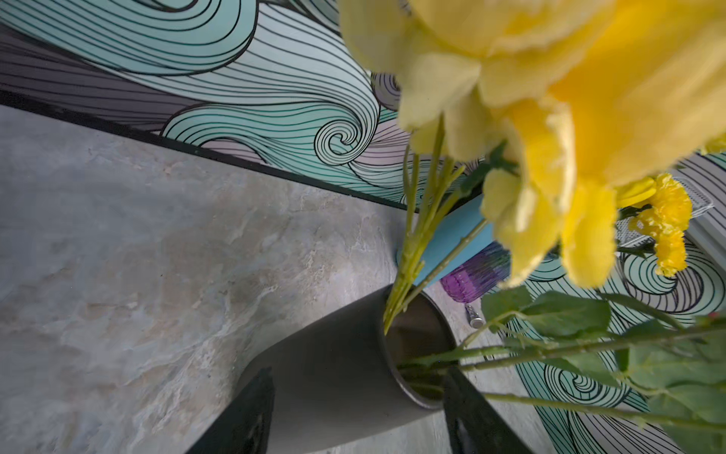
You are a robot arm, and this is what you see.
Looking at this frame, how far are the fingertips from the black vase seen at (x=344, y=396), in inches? 2.9 in.
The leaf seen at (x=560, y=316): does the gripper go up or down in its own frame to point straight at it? Down.
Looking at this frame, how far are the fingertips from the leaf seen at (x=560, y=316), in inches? 5.6 in.
